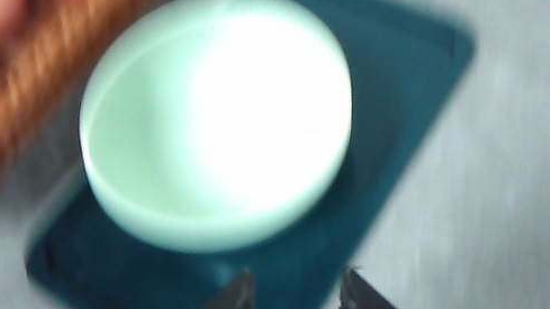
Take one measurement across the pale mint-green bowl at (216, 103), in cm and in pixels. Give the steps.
Physical size ~ 12.7 cm
Edges: (80, 121), (350, 121)
Size in the image = 350 - 80 = 270 px
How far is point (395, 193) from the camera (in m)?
0.282
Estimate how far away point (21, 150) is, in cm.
32.7
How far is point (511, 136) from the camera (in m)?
0.287
